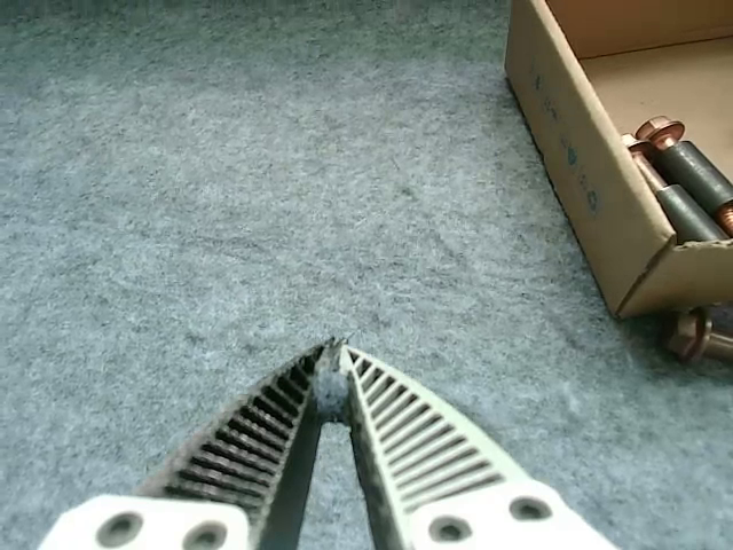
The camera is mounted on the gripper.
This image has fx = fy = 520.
Is the box wall located at (x=573, y=160) more distant from the camera than 500 mm? No.
Which is the more faraway one, the surface at (x=696, y=328) or the surface at (x=141, y=252)? surface at (x=141, y=252)
Which lies at the greater depth: the surface at (x=235, y=338) or the surface at (x=463, y=444)? surface at (x=235, y=338)
Can you tell if the surface at (x=246, y=147) is closer to the camera than the surface at (x=417, y=358)? No.
Give an estimate of the distance between the surface at (x=403, y=494) and the box wall located at (x=573, y=160). (in millimetres) Digits only. 166
Can you measure the surface at (x=696, y=328) to the surface at (x=246, y=147)? (in millimetres) Digits only. 213
Need depth of the surface at (x=403, y=494) from the camera. (in millimetres) Digits only. 83
